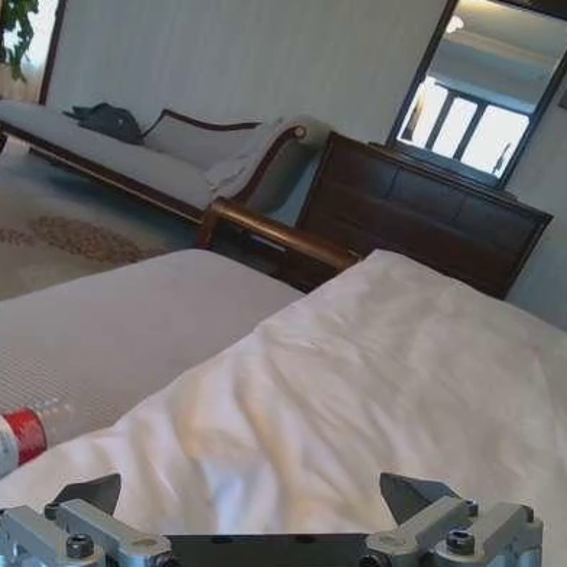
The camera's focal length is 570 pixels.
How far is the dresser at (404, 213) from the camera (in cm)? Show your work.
True size ≈ 108.7 cm
Edges: (313, 178), (524, 259)
Size in pixels = √((524 − 313)² + (259 − 178)²) = 226 px
Depth = focal length × true size ÷ size in pixels = 570 × 108.7 ÷ 226 = 274.2 cm
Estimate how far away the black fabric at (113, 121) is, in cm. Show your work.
True size ≈ 43.1 cm
Edges: (75, 107), (141, 131)
Size in pixels = √((141 − 75)² + (131 − 107)²) = 70 px
Depth = focal length × true size ÷ size in pixels = 570 × 43.1 ÷ 70 = 351.0 cm
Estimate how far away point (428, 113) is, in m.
3.02
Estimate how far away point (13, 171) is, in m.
3.30
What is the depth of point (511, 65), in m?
2.83
